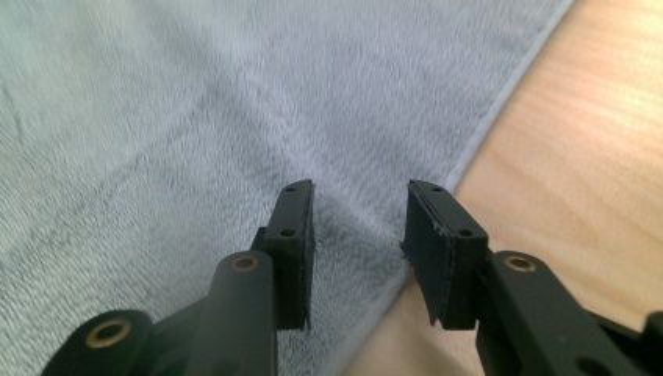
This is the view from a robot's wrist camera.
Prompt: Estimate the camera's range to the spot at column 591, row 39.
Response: Roughly 15.9 centimetres.

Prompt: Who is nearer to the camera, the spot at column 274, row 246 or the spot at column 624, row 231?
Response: The spot at column 274, row 246.

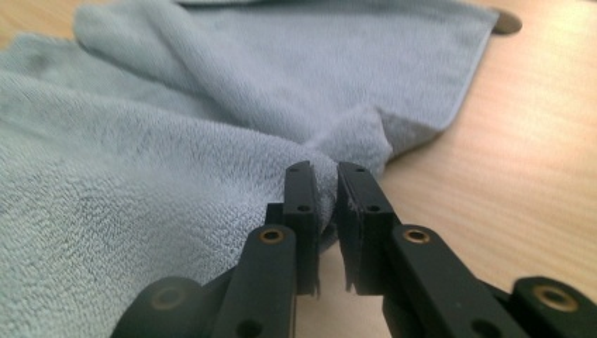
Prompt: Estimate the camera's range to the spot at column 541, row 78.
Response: Roughly 23.3 centimetres.

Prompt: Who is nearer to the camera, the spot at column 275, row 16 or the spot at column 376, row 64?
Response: The spot at column 376, row 64.

